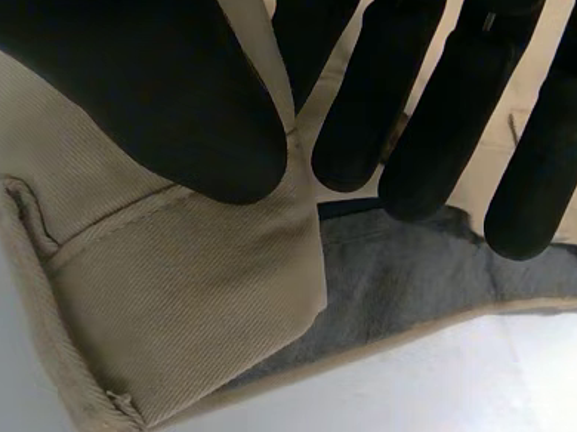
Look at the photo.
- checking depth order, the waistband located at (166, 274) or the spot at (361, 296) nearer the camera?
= waistband located at (166, 274)
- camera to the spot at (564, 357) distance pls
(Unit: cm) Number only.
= 21.0
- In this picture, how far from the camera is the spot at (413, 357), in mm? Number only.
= 180
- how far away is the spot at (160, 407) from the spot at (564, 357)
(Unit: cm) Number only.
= 15.7
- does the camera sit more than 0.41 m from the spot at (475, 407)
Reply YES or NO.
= NO
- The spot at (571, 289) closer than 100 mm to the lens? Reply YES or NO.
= NO
